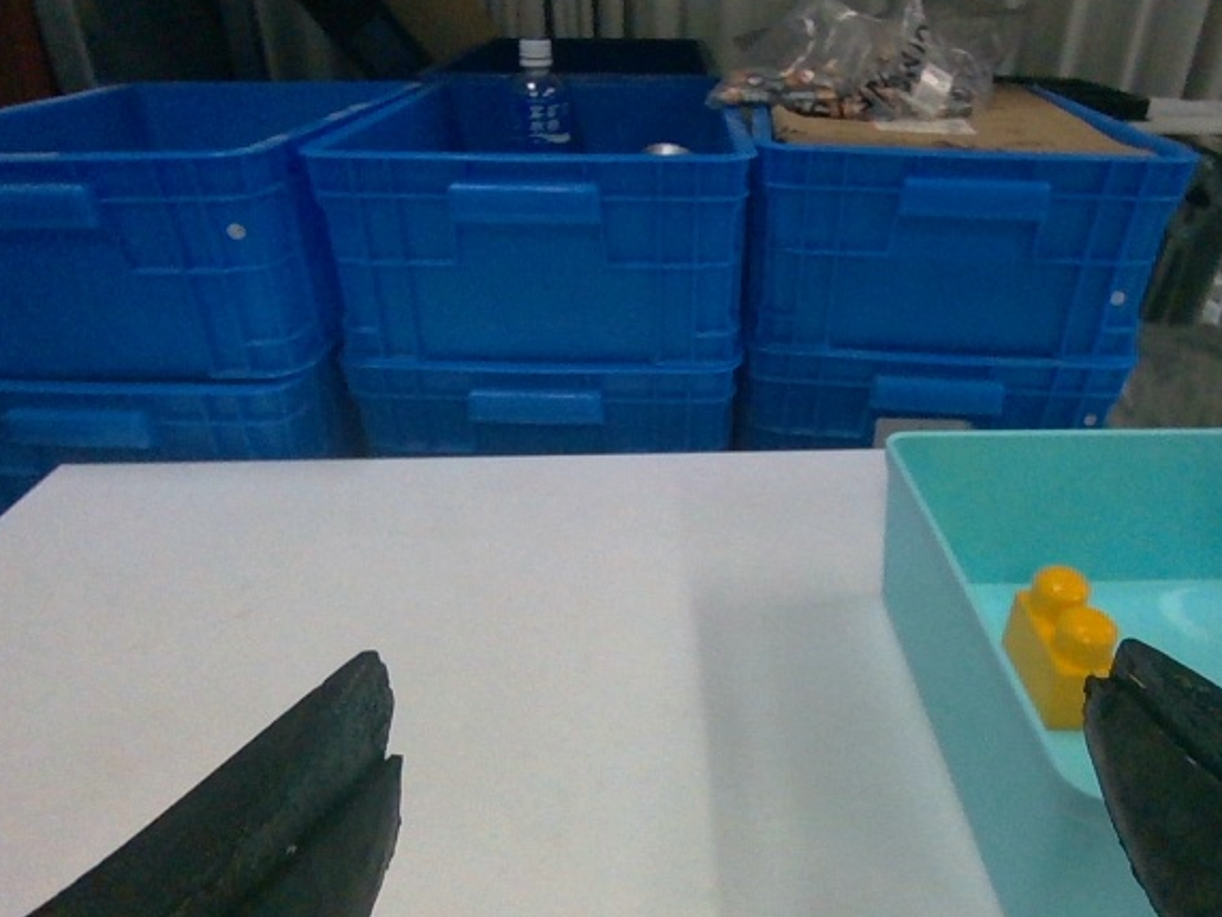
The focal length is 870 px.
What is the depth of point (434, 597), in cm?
50.1
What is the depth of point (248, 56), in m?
1.154
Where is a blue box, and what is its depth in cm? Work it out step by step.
Pixel: (481, 253)
Endpoints: (330, 221), (742, 221)
Size in the image = 742 - 330 = 412 px
Real size ≈ 29.0 cm
Depth = focal length × real size / size in the image = 870 × 29.0 / 412 = 61.2 cm
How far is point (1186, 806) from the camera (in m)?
0.083
